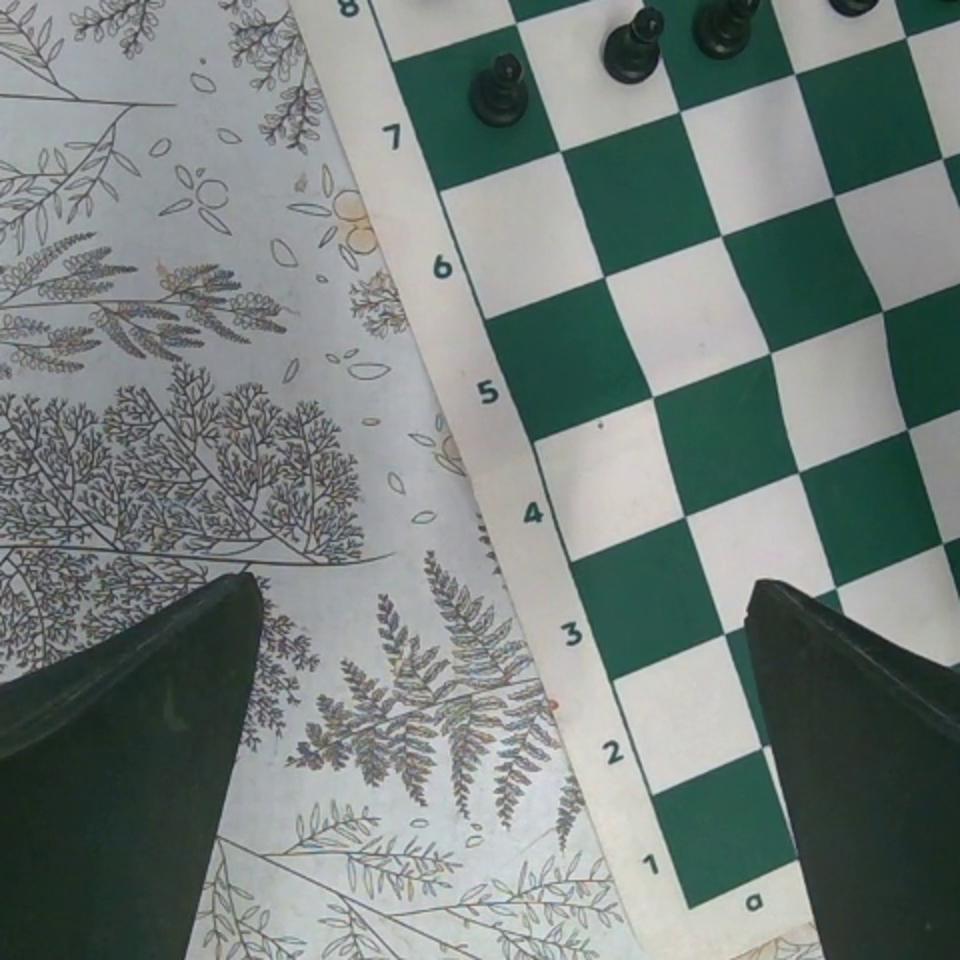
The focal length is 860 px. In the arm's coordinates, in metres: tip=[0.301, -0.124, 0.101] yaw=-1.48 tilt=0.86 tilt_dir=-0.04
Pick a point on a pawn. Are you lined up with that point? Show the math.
Pawn: at (631, 55)
Going straight down, the gripper lands at: (462, 548)
Error right in the picture ≈ 0.045 m
Error up in the picture ≈ 0.138 m
Picture right, in the arm's axes = (cos(yaw), sin(yaw)) = (cos(-1.48), sin(-1.48)) = (0.091, -0.996)
Picture up, in the arm's axes = (-sin(yaw), cos(yaw)) = (0.996, 0.091)
Move = error right × picture right + error up × picture up = 0.045 × (0.091, -0.996) + 0.138 × (0.996, 0.091) = (0.142, -0.032) m
New position = tip + move = (0.301, -0.124) + (0.142, -0.032) = (0.443, -0.156) m
Distance to move = √(0.142² + (-0.032)²) = 0.146 m
Lined up (within 0.02 m)? 0.146 ≥ 0.02, so no
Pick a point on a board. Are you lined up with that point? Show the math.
Board: at (831, 285)
Going straight down, the gripper lands at: (462, 548)
Error right in the picture ≈ 0.107 m
Error up in the picture ≈ 0.078 m
Picture right, in the arm's axes = (cos(yaw), sin(yaw)) = (cos(-1.48), sin(-1.48)) = (0.091, -0.996)
Picture up, in the arm's axes = (-sin(yaw), cos(yaw)) = (0.996, 0.091)
Move = error right × picture right + error up × picture up = 0.107 × (0.091, -0.996) + 0.078 × (0.996, 0.091) = (0.087, -0.099) m
New position = tip + move = (0.301, -0.124) + (0.087, -0.099) = (0.388, -0.223) m
Distance to move = √(0.087² + (-0.099)²) = 0.132 m
Lined up (within 0.02 m)? 0.132 ≥ 0.02, so no
